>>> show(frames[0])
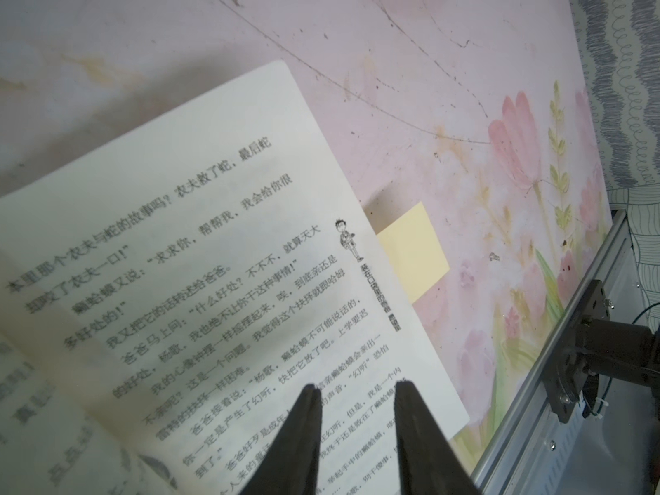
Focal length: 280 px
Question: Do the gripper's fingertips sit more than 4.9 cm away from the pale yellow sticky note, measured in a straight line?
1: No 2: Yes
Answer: 2

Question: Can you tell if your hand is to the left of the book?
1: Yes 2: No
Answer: 2

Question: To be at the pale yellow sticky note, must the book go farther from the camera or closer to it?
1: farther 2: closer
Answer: 1

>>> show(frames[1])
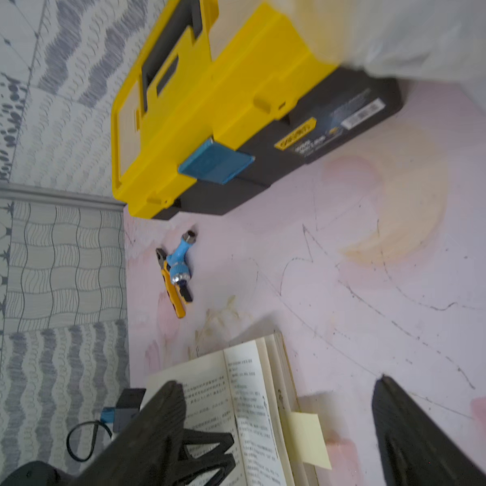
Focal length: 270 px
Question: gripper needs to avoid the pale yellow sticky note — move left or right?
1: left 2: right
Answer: 1

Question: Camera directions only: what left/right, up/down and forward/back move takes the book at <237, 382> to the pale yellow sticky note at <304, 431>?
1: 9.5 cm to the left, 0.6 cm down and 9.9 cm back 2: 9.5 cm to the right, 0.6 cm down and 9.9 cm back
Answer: 2

